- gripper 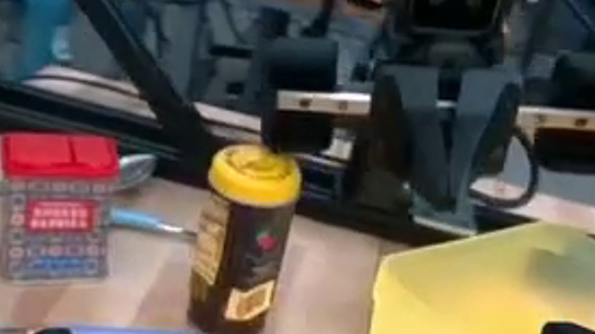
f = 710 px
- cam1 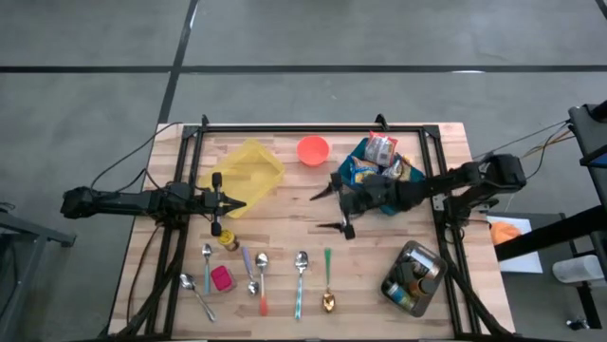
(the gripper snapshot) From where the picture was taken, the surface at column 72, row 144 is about forty-two centimetres away.
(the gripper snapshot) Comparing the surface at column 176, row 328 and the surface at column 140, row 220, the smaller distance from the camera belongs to the surface at column 176, row 328.
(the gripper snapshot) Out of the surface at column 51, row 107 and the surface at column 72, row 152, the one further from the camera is the surface at column 51, row 107.
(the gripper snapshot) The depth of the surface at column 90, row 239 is forty-two centimetres.
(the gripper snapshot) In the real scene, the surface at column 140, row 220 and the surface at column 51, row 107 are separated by nineteen centimetres, point to point.
